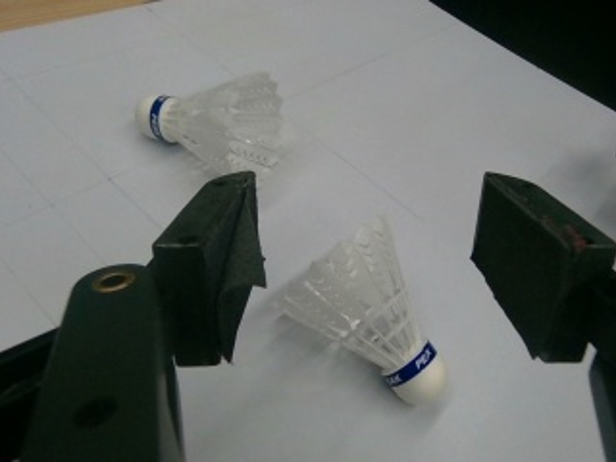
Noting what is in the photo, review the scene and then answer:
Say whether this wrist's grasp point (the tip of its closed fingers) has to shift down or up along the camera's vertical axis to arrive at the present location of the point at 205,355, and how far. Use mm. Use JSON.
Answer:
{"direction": "down", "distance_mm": 29}

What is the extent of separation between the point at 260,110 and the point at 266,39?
0.15m

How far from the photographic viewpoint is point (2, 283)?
19.1cm

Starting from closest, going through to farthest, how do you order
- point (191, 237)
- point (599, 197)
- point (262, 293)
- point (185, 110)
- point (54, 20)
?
point (191, 237) → point (262, 293) → point (185, 110) → point (599, 197) → point (54, 20)

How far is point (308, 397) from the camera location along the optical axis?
180 mm

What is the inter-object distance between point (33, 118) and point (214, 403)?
197 mm

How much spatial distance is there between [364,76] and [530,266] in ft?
0.96

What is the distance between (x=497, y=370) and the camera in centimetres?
19.9

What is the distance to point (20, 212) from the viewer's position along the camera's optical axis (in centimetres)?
21.5

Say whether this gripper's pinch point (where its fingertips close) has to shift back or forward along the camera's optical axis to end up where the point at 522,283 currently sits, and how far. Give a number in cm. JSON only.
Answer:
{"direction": "back", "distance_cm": 1.9}

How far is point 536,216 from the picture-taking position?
0.273 ft

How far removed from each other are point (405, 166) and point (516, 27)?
0.32m

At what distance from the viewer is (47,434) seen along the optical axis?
1.98 inches

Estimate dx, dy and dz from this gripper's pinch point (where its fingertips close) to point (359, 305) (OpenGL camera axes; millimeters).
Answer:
(5, -34, -58)

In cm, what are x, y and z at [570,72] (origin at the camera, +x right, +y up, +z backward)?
(29.4, 17.8, -44.0)

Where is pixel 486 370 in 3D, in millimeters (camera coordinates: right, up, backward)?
(88, -69, -199)

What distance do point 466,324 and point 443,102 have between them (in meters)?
0.20

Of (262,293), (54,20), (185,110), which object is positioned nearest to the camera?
(262,293)

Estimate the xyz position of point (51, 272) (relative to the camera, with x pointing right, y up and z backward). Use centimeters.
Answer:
(-11.5, -1.9, -19.8)

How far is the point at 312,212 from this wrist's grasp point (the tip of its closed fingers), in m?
0.14

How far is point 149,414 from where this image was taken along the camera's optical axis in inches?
2.04

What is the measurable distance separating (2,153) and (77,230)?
0.221ft

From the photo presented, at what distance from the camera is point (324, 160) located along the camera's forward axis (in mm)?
273

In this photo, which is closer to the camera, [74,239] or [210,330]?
[210,330]

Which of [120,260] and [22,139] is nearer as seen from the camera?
[120,260]

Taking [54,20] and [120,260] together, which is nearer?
[120,260]

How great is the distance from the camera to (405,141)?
0.30 m
